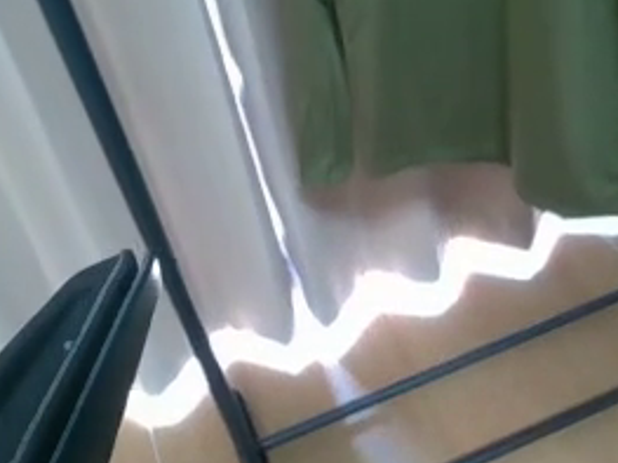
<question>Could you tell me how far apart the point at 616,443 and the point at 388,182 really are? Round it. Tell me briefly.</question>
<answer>About 49 centimeters apart.</answer>
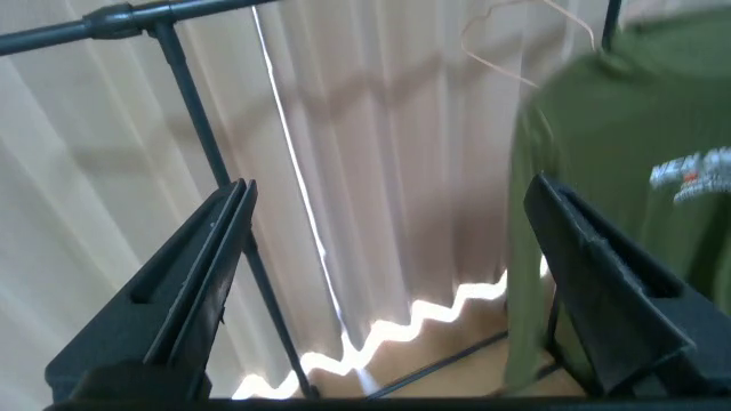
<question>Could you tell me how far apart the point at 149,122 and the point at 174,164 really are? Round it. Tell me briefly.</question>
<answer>About 10 centimeters apart.</answer>
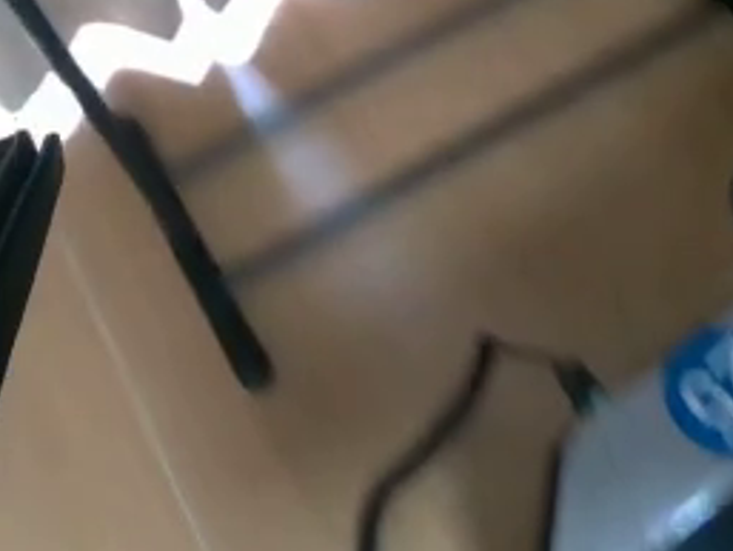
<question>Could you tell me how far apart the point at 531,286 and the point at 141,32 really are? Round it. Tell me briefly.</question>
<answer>About 56 centimeters apart.</answer>
